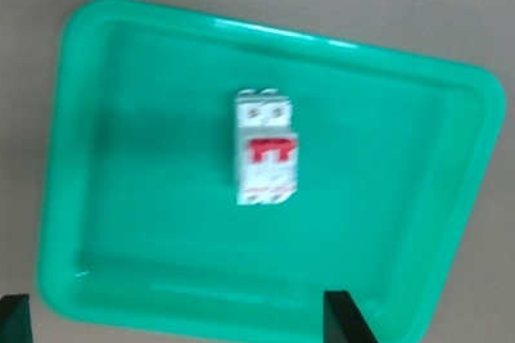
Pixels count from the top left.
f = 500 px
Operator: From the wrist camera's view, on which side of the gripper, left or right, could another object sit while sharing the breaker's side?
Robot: Right.
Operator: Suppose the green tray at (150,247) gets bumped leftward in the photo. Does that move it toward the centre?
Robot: No.
